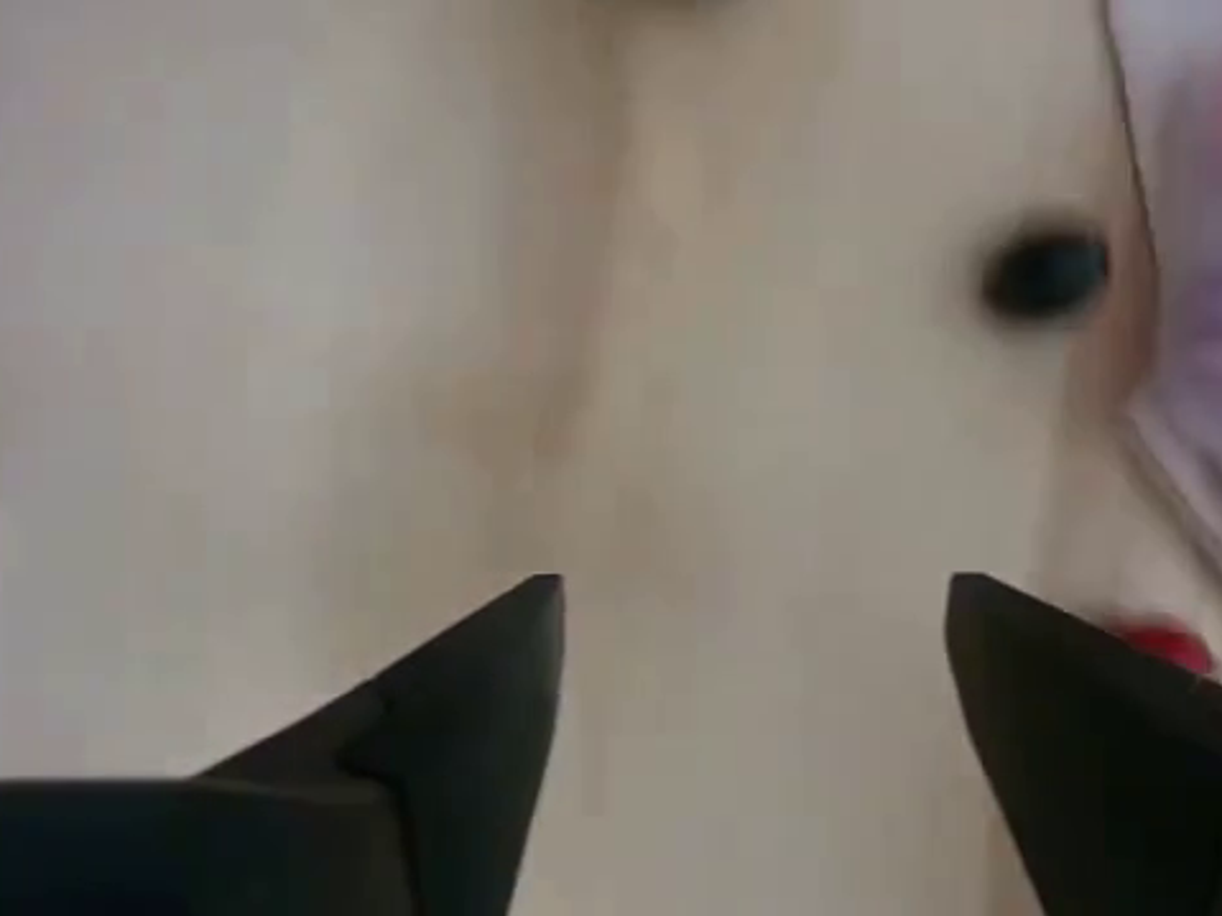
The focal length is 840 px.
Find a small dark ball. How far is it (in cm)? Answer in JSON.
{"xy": [1049, 264], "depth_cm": 16.4}
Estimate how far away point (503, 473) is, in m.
0.150
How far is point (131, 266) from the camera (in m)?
0.132
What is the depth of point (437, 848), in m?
0.066
